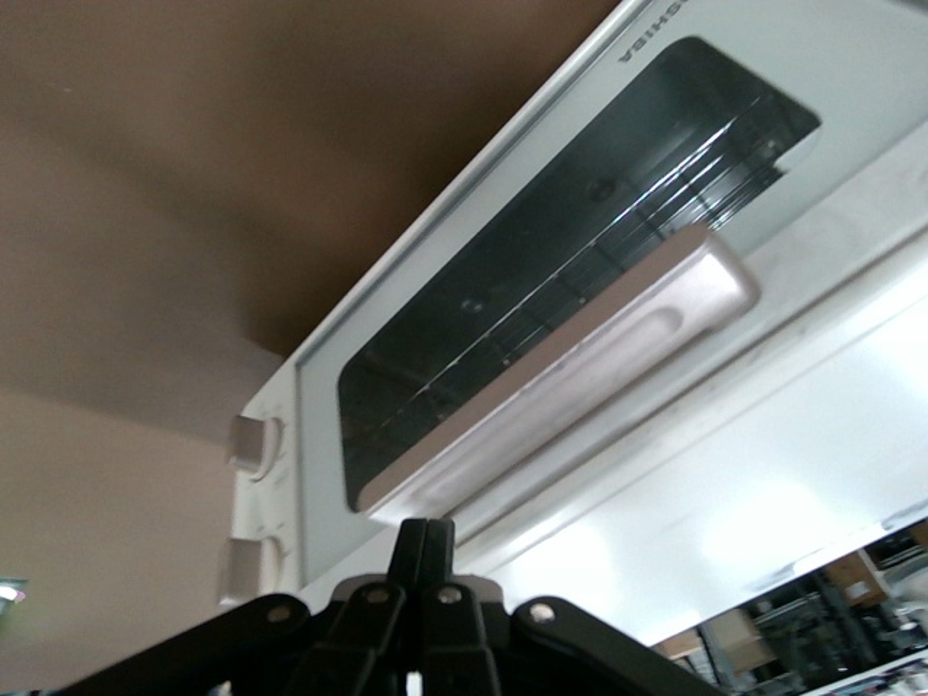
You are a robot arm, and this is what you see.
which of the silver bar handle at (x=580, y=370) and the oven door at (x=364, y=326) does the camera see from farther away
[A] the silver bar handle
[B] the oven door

B

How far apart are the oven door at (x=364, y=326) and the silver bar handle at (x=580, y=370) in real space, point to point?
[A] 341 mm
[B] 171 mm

B

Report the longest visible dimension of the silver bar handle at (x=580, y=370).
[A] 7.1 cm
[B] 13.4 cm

B

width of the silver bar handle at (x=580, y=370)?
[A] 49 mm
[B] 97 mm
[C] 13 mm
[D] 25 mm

D

